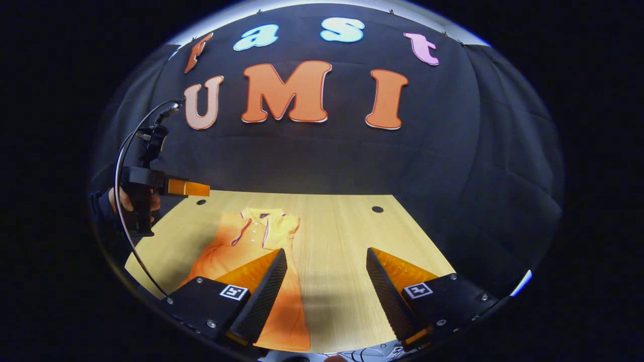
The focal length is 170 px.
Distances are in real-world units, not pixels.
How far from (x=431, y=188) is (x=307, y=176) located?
595mm

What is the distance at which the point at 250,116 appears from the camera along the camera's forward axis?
548 millimetres

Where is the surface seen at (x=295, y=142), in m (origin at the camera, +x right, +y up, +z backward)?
(-0.112, 0.193, -0.617)

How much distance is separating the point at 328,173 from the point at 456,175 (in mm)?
584

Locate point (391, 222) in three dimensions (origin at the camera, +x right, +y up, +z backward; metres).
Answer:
(0.249, -0.155, -0.537)

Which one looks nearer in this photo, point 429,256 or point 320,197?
point 429,256

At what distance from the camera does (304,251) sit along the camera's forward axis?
0.41 m

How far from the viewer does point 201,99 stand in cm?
47.9

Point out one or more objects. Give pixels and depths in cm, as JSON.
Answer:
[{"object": "shirt", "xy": [251, 241], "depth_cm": 41.5}]

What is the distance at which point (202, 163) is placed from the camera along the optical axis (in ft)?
2.13

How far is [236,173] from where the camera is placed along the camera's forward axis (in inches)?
27.22

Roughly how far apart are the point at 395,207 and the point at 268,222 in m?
0.51

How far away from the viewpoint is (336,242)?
445 millimetres

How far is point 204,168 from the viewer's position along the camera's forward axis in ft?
2.19

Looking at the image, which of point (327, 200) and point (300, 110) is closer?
point (300, 110)

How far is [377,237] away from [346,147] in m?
0.40

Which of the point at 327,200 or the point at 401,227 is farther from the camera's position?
the point at 327,200

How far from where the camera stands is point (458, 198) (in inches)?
20.66
